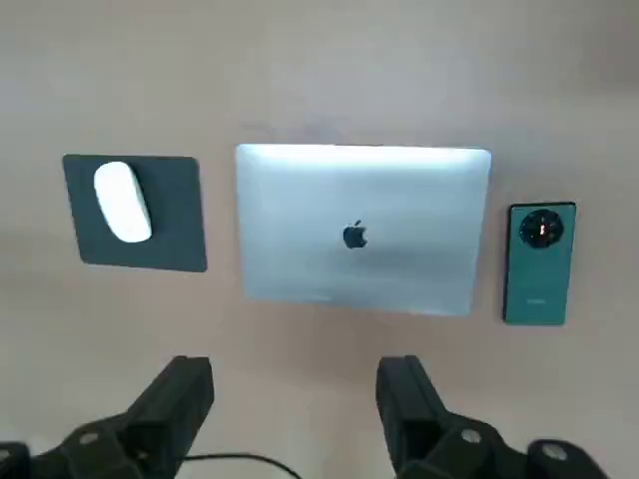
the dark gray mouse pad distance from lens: 0.529 metres
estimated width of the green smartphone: 0.075 metres
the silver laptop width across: 0.211 metres
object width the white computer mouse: 0.063 metres
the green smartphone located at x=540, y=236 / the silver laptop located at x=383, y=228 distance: 0.188 metres
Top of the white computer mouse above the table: 0.025 metres
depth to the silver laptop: 0.490 metres
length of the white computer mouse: 0.113 metres
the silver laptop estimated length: 0.311 metres
